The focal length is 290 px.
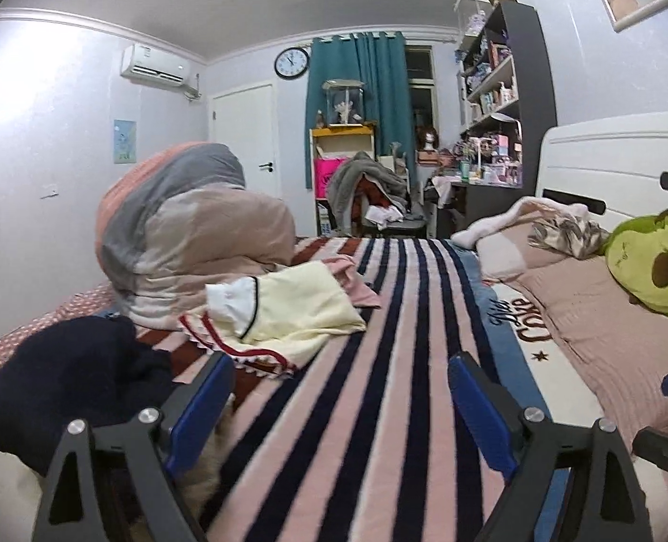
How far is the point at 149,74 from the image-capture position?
1873 millimetres

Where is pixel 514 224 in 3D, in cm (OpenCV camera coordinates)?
(72.2, -18.8, 100.0)

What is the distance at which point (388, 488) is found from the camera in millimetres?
257

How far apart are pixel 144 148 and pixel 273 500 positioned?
298.1 cm

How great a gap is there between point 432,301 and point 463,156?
7.274 ft

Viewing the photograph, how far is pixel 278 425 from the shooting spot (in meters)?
0.36

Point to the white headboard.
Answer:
(629, 163)

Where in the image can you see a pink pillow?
[629,329]

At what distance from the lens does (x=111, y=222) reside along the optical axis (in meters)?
0.67

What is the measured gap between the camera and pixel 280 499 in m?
0.25

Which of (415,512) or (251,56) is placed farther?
(251,56)

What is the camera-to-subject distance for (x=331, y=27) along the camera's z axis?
2.36 meters

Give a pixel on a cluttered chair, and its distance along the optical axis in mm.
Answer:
(377, 201), 2066 mm

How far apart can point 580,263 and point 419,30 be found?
306.8 centimetres

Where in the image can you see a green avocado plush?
[658,262]

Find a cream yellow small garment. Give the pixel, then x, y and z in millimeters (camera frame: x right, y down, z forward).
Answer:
(296, 308), at (-79, 79, 614)

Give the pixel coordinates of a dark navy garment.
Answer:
(78, 381)

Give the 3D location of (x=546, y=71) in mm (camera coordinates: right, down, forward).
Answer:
(1194, -1144, 1014)

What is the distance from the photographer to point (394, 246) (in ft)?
4.17

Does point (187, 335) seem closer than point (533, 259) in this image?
Yes

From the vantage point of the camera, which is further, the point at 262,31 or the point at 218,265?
the point at 262,31

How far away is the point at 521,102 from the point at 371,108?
1775 millimetres

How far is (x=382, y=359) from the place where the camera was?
0.52 meters
